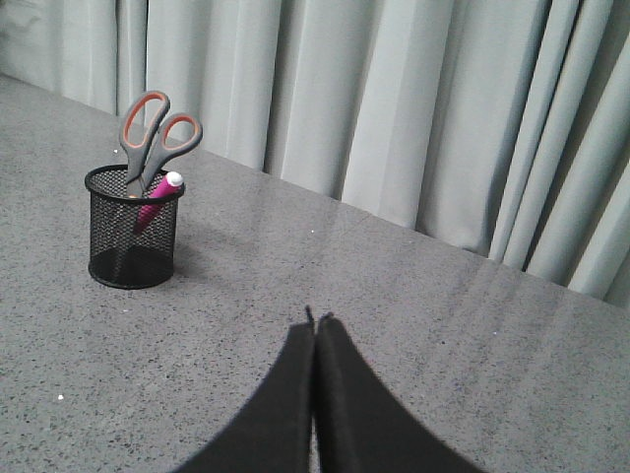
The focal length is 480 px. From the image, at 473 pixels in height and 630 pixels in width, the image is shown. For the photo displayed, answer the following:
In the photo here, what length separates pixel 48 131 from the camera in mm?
805

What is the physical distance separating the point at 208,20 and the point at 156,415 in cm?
70.0

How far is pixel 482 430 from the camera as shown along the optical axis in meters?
0.393

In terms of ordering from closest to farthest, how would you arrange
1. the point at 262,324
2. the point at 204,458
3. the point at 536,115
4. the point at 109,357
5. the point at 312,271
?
the point at 204,458
the point at 109,357
the point at 262,324
the point at 312,271
the point at 536,115

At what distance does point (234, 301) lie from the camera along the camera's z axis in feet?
1.584

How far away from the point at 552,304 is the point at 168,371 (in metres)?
0.479

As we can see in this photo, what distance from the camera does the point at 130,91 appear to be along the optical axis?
91.5cm

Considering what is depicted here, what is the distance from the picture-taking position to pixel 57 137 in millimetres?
786

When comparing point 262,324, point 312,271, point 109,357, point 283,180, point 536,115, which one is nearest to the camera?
point 109,357

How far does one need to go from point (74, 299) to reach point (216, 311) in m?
0.125

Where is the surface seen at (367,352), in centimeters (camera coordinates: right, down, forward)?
(4.6, 11.8, 45.4)

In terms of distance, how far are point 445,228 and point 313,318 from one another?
38.0 centimetres

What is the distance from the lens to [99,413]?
33.4 cm

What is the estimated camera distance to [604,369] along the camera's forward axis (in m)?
0.509

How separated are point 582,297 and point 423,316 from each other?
0.268m

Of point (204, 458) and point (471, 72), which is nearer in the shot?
point (204, 458)

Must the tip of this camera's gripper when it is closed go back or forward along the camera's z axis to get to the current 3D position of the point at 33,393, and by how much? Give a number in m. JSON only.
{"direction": "forward", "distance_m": 0.219}

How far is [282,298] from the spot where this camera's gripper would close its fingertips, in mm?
393

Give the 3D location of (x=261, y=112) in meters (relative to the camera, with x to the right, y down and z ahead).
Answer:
(-0.098, -0.192, 0.820)

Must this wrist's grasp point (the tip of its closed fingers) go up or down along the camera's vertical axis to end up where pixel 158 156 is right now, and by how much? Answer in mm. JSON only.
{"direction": "up", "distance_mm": 102}

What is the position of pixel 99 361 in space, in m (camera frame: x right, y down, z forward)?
(-0.169, 0.104, 0.376)

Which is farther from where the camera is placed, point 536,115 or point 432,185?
point 432,185

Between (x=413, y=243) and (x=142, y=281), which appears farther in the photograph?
(x=413, y=243)

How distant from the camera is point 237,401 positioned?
368 millimetres

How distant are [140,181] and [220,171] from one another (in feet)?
1.049

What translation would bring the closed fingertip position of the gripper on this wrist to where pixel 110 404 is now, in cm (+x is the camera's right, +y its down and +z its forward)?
(-14.7, 9.4, 22.5)

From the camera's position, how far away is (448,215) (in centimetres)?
77.0
